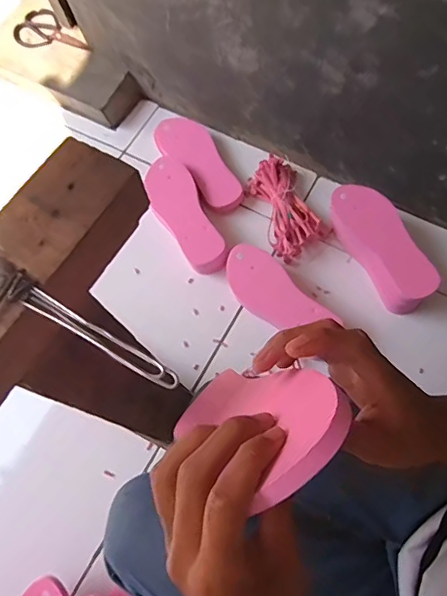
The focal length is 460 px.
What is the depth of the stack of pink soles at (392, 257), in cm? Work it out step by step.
Endpoints: (338, 186), (420, 304)
True size ≈ 26.5 cm
Size in pixels = sqrt((420 - 338)^2 + (304 - 186)^2) = 144 px
Distance = focal length * true size / size in pixels = 460 * 26.5 / 144 = 84.7 cm
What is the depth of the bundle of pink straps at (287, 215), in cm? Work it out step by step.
Endpoints: (259, 162), (305, 245)
True size ≈ 18.8 cm
Size in pixels = sqrt((305 - 259)^2 + (245 - 162)^2) = 95 px
Distance = focal length * true size / size in pixels = 460 * 18.8 / 95 = 91.0 cm
